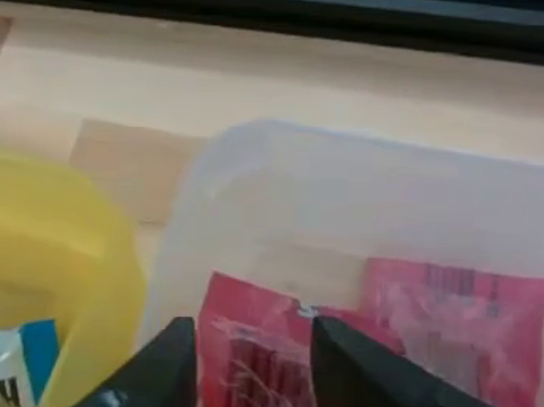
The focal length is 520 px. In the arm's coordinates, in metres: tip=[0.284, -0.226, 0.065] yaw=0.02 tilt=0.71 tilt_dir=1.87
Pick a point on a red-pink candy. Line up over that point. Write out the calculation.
Red-pink candy: pixel (259, 331)
Spot straight below the gripper: (278, 358)
Offset right in the picture ≈ -0.004 m
Offset up in the picture ≈ 0.006 m
Picture right, in the arm's axes = (cos(yaw), sin(yaw)) = (cos(0.02), sin(0.02)) = (1.000, 0.020)
Picture up, in the arm's axes = (-sin(yaw), cos(yaw)) = (-0.020, 1.000)
Move = offset right × picture right + offset up × picture up = -0.004 × (1.000, 0.020) + 0.006 × (-0.020, 1.000) = (-0.004, 0.006) m
Target = tip + move = (0.284, -0.226) + (-0.004, 0.006) = (0.280, -0.220) m
Length of the move = √((-0.004)² + 0.006²) = 0.007 m
Lined up before the move (within 0.02 m)? 0.007 < 0.02, so yes
